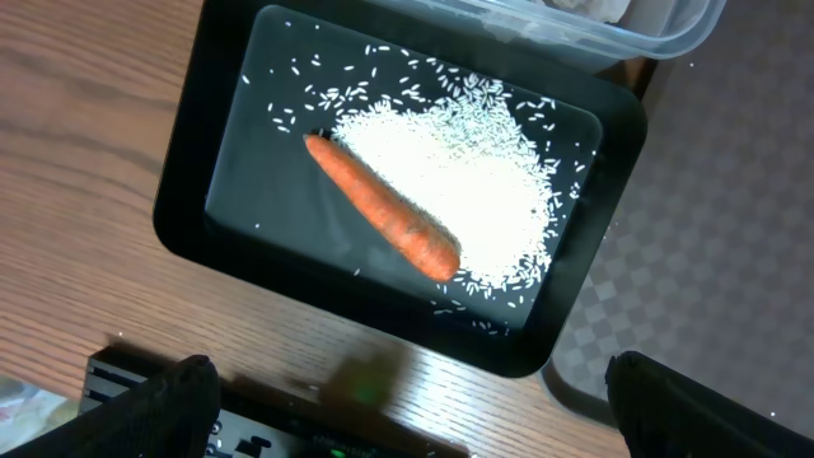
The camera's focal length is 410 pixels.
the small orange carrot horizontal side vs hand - Left
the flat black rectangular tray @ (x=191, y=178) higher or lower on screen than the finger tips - Higher
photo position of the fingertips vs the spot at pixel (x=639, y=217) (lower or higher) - Lower
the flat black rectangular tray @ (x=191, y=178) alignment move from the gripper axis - Left by 5.9 inches and down by 0.8 inches
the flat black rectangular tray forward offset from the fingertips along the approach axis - 7.8 inches
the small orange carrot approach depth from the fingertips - 6.9 inches
